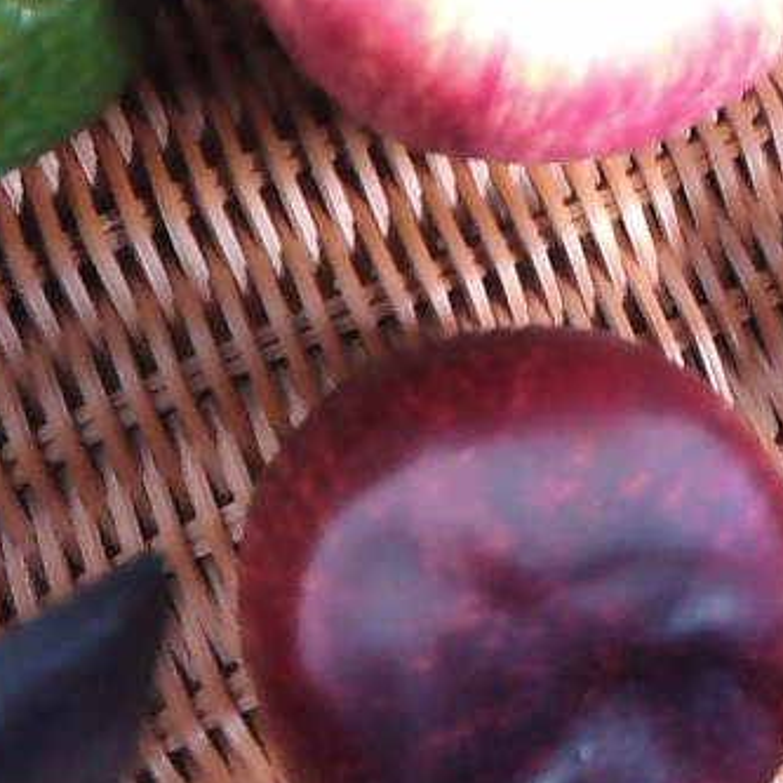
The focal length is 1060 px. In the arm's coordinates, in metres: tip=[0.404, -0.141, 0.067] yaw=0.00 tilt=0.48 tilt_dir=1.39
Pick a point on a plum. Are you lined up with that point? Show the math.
Plum: at (530, 603)
Going straight down, the gripper lands at: (520, 575)
Offset right in the image ≈ -0.002 m
Offset up in the image ≈ 0.002 m
Image right, in the arm's axes = (cos(yaw), sin(yaw)) = (cos(0.00), sin(0.00)) = (1.000, 0.000)
Image up, in the arm's axes = (-sin(yaw), cos(yaw)) = (0.000, 1.000)
Move = offset right × image right + offset up × image up = -0.002 × (1.000, 0.000) + 0.002 × (0.000, 1.000) = (-0.002, 0.002) m
Target = tip + move = (0.404, -0.141) + (-0.002, 0.002) = (0.402, -0.139) m
Length of the move = √((-0.002)² + 0.002²) = 0.003 m
Lined up (within 0.02 m)? 0.003 < 0.02, so yes
